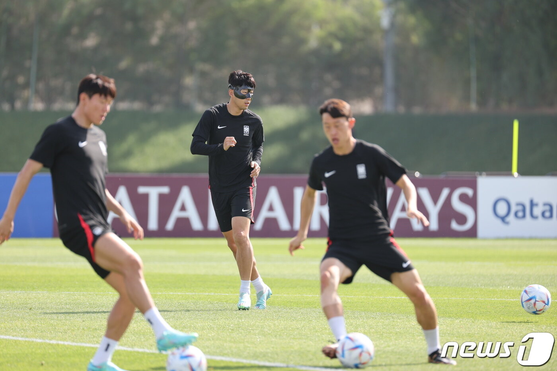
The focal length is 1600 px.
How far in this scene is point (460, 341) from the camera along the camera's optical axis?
554 inches

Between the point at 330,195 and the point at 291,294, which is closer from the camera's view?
the point at 330,195

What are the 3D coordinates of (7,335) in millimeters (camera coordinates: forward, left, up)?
(14664, 2487, -1376)

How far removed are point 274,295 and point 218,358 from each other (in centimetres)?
875

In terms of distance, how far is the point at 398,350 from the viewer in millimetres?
13164

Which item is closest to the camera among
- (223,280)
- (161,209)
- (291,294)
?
(291,294)

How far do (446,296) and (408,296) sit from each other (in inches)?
358

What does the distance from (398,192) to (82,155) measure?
33283 mm

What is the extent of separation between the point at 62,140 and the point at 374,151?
8.45 ft

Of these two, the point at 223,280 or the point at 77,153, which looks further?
the point at 223,280

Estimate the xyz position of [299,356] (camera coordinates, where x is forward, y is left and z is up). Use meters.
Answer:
(12.62, -0.17, -1.35)

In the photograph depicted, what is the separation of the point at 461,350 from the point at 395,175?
6.04 ft

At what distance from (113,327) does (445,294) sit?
35.2ft

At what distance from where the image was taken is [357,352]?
1147 centimetres

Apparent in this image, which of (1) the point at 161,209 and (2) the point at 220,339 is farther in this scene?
(1) the point at 161,209

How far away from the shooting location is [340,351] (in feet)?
37.7

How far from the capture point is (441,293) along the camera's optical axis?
71.6 feet

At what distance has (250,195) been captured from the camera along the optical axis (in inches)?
731

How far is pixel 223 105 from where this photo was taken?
62.0 feet

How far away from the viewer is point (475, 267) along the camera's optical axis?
29672mm

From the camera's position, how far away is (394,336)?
14664mm

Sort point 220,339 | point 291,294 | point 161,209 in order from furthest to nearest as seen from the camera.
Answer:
point 161,209, point 291,294, point 220,339

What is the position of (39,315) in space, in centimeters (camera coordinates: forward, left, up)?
(1712, 256, -139)
